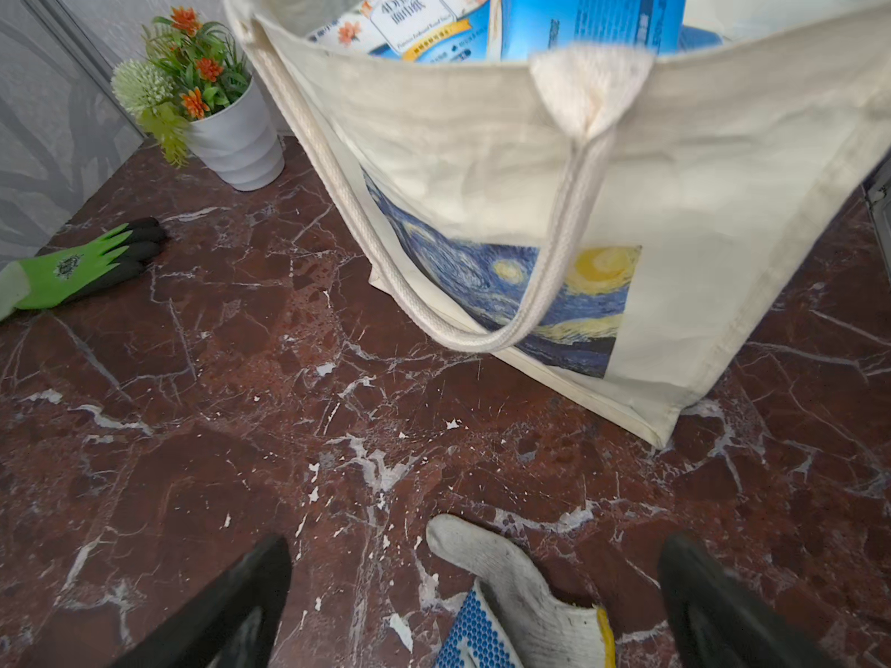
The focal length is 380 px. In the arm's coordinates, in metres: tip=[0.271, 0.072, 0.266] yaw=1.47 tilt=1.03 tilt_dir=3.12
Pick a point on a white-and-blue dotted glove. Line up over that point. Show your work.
White-and-blue dotted glove: pixel (515, 601)
Going straight down, the gripper lands at: (511, 575)
Offset right in the picture ≈ 0.003 m
Offset up in the picture ≈ -0.016 m
Picture right, in the arm's axes = (cos(yaw), sin(yaw)) = (cos(1.47), sin(1.47)) = (0.101, 0.995)
Picture up, in the arm's axes = (-sin(yaw), cos(yaw)) = (-0.995, 0.101)
Move = offset right * picture right + offset up * picture up = 0.003 * (0.101, 0.995) + (-0.016) * (-0.995, 0.101) = (0.016, 0.001) m
Goal = tip + move = (0.271, 0.072) + (0.016, 0.001) = (0.287, 0.073) m
Length of the move = sqrt(0.016^2 + 0.001^2) = 0.016 m
Already lined up (within 0.02 m)? 0.016 < 0.02, so yes
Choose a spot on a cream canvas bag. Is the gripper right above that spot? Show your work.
Cream canvas bag: pixel (672, 191)
Going straight down, the gripper lands at: (511, 575)
Offset right in the picture ≈ 0.083 m
Offset up in the picture ≈ 0.125 m
Picture right, in the arm's axes = (cos(yaw), sin(yaw)) = (cos(1.47), sin(1.47)) = (0.101, 0.995)
Picture up, in the arm's axes = (-sin(yaw), cos(yaw)) = (-0.995, 0.101)
Move = offset right * picture right + offset up * picture up = 0.083 * (0.101, 0.995) + 0.125 * (-0.995, 0.101) = (-0.116, 0.095) m
Goal = tip + move = (0.271, 0.072) + (-0.116, 0.095) = (0.155, 0.167) m
Length of the move = sqrt((-0.116)^2 + 0.095^2) = 0.150 m
Lined up (within 0.02 m)? 0.150 >= 0.02, so no
